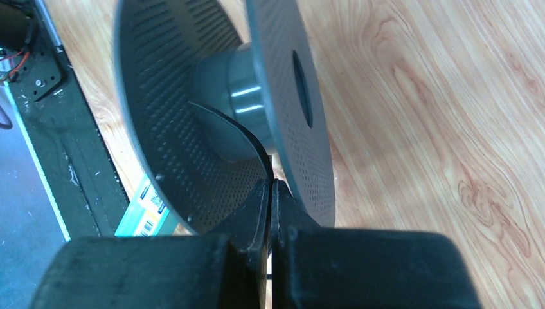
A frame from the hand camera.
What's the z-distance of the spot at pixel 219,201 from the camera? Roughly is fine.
Around 7 inches.
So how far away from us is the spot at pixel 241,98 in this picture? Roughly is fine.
Around 6 inches.
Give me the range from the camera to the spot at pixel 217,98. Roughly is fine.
Around 6 inches.
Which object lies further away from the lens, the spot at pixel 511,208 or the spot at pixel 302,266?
The spot at pixel 511,208.
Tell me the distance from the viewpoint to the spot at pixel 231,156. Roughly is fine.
Around 7 inches.
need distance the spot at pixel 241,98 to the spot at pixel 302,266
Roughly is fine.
Around 5 inches.
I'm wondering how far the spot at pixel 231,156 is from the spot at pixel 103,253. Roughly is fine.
Around 6 inches.
